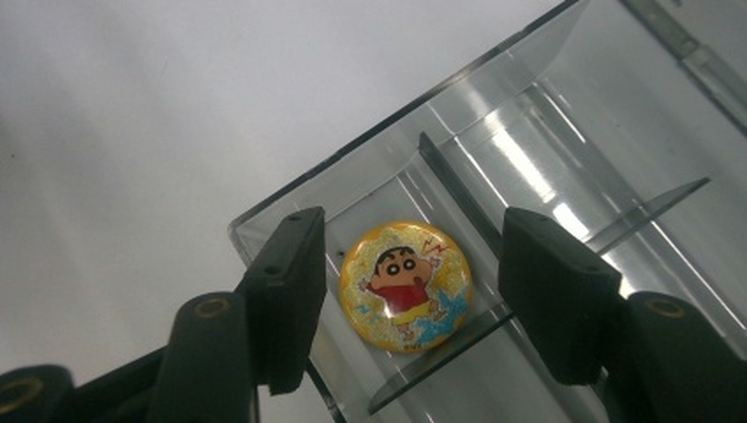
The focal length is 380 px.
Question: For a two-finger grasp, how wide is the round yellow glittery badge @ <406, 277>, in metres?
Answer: 0.04 metres.

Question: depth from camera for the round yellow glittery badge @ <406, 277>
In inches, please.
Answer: 5 inches.

